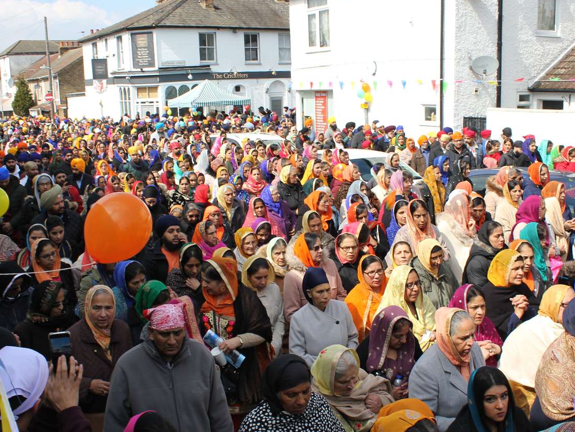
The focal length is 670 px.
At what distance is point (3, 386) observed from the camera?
8.99 ft

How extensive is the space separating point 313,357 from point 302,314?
0.33 metres

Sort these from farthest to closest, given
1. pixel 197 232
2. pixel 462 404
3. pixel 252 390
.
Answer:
1. pixel 197 232
2. pixel 252 390
3. pixel 462 404

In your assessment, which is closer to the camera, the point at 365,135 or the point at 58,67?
the point at 365,135

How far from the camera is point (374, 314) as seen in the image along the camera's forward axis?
220 inches

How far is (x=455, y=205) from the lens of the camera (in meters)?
7.52

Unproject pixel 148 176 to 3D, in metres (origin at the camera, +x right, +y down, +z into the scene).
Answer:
(-2.31, -0.66, 11.17)

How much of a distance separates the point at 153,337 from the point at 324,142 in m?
14.5

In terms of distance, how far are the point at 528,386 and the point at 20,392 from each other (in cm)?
309

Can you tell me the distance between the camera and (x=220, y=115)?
30436 millimetres

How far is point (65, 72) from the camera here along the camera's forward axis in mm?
56505

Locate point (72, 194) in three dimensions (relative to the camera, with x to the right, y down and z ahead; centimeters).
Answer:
(-330, -32, 1034)

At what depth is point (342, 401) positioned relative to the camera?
3953 millimetres

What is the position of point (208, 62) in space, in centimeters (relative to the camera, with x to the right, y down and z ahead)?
(-470, -910, 4000)

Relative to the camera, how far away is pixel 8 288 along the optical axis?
539 cm

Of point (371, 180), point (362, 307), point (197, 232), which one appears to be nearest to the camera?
point (362, 307)

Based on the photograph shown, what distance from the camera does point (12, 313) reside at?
545 centimetres

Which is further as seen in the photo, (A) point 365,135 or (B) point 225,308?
(A) point 365,135

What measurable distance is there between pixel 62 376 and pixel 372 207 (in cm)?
693

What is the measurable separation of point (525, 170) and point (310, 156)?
5.23 m

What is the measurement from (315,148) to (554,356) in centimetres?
1180

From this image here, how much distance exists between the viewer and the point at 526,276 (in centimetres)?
578

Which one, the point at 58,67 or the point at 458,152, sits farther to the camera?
the point at 58,67
